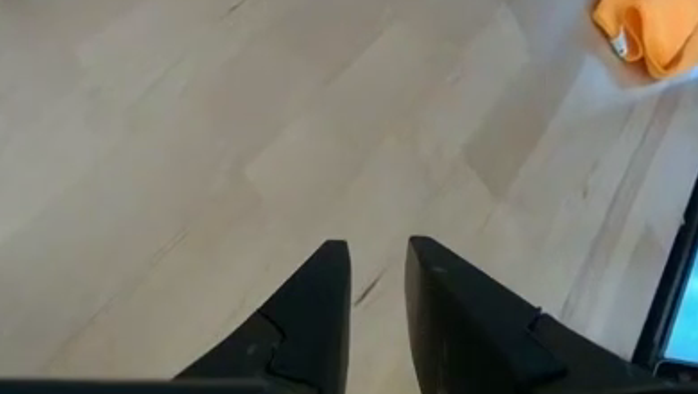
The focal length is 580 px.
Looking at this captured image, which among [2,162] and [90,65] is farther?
[90,65]

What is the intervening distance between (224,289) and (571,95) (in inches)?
13.46

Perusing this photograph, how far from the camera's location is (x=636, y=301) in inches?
19.68

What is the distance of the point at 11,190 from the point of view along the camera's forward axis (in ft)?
0.743

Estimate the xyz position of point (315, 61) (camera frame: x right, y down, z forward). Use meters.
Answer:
(-0.019, -0.078, 0.329)

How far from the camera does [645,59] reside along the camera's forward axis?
1.861 ft

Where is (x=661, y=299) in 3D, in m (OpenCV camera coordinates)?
(0.267, 0.088, 0.520)

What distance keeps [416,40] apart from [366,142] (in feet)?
0.288

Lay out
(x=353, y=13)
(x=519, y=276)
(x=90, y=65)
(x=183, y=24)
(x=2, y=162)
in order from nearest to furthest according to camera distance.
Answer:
1. (x=2, y=162)
2. (x=90, y=65)
3. (x=183, y=24)
4. (x=353, y=13)
5. (x=519, y=276)

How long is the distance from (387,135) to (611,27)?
0.955 ft

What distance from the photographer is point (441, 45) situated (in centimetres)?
39.5

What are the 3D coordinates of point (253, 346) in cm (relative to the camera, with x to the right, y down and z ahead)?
(-1.1, 1.7, 6.5)

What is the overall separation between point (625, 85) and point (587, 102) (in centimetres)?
7.0

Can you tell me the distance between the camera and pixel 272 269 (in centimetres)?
29.6

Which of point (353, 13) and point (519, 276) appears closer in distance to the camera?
point (353, 13)

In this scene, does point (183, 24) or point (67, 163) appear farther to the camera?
point (183, 24)

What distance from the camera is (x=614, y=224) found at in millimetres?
495

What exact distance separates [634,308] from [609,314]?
38 mm

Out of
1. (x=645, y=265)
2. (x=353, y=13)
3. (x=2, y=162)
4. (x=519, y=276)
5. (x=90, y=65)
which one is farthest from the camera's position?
(x=645, y=265)

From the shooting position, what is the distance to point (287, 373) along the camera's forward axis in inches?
2.37

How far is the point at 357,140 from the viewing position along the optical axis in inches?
13.36

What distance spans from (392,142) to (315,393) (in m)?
0.299

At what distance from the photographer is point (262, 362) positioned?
6.1 centimetres
